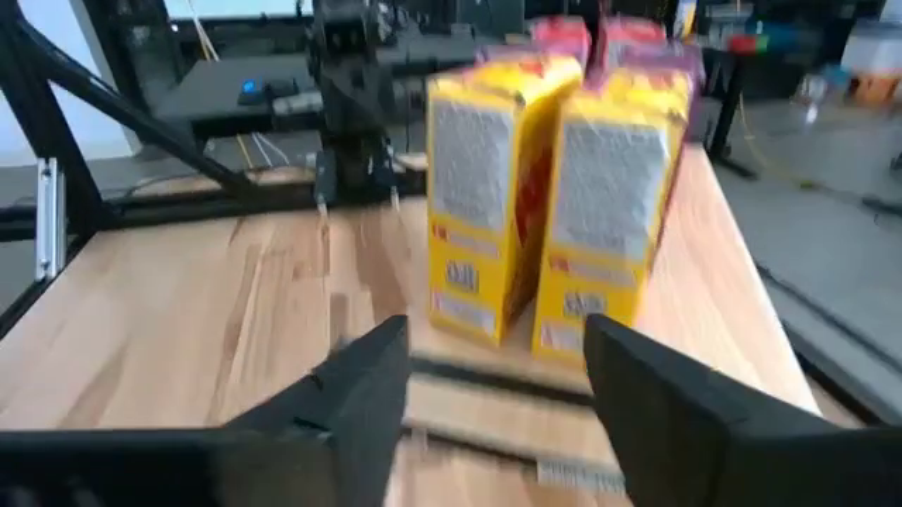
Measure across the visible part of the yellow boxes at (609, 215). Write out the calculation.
Real size ≈ 4.2 cm
Opposite edges: (550, 204), (661, 226)
Size in pixels = √((661 − 550)² + (226 − 204)²) = 113 px
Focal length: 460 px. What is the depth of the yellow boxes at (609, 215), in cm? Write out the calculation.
Distance = focal length × real size / size in pixels = 460 × 4.2 / 113 = 17.1 cm
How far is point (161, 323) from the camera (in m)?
0.470
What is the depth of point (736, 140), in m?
3.476
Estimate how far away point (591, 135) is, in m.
0.163
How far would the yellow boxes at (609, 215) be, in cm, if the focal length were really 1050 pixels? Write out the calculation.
Distance = focal length × real size / size in pixels = 1050 × 4.2 / 113 = 39.0 cm
